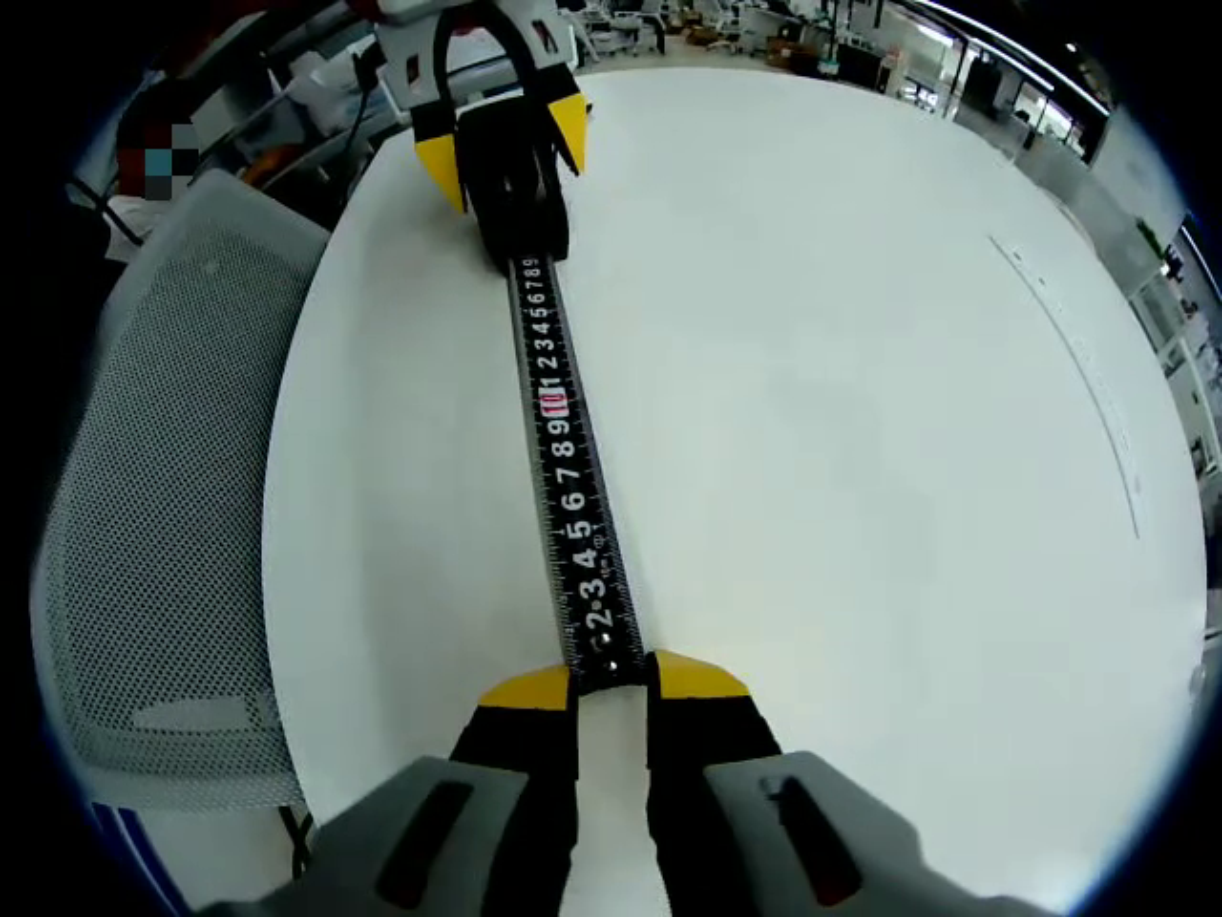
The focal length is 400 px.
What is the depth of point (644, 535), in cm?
14.1
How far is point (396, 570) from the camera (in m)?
0.143
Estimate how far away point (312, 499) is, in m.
0.158
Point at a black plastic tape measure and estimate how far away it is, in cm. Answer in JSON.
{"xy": [600, 635], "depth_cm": 11.7}
